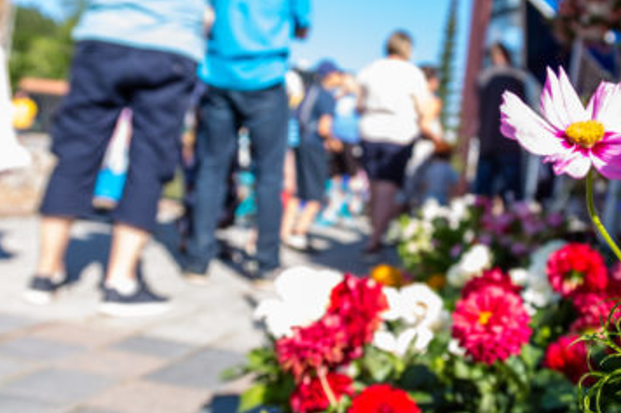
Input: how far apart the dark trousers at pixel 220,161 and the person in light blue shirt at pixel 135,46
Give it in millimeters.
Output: approx. 846 millimeters
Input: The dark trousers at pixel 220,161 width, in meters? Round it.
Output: approx. 0.38 meters
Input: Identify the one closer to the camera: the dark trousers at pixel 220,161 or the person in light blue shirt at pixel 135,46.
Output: the person in light blue shirt
